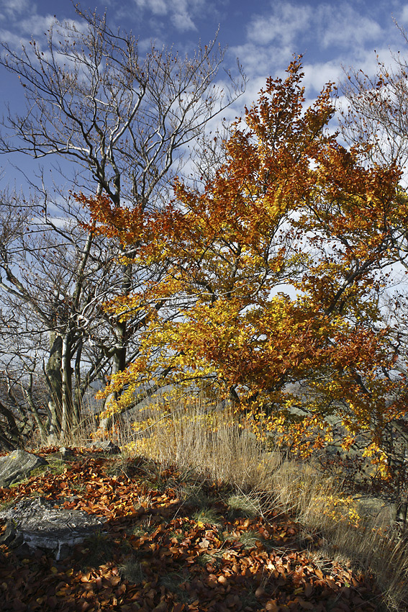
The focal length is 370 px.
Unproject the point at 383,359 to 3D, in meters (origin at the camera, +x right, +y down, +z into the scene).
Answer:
(3.78, 1.13, 7.79)

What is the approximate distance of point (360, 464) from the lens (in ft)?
28.6

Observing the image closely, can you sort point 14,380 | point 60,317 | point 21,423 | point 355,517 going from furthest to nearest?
point 21,423, point 14,380, point 60,317, point 355,517

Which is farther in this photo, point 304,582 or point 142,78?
point 142,78

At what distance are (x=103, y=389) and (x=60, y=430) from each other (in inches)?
64.7

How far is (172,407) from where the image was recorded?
574cm

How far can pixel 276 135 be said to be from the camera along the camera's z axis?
10.4 m

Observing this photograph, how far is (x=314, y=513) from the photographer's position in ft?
14.1

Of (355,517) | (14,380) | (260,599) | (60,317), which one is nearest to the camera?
(260,599)

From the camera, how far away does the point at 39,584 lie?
288cm

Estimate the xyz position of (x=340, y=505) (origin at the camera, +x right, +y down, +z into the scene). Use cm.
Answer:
(229, 333, 620)

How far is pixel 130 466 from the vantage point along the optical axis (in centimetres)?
494

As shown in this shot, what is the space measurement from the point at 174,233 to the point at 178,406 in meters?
4.62

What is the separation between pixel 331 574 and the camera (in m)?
3.44

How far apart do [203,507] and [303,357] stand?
3.77 m

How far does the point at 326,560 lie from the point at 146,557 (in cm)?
173

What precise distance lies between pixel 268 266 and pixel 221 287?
4.25ft

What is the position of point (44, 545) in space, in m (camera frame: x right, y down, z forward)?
(-1.40, 2.10, 3.25)

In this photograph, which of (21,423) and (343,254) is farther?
(21,423)

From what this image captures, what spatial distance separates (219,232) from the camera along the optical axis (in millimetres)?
9344

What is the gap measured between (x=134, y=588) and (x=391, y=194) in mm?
8709

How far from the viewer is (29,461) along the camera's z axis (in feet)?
16.0
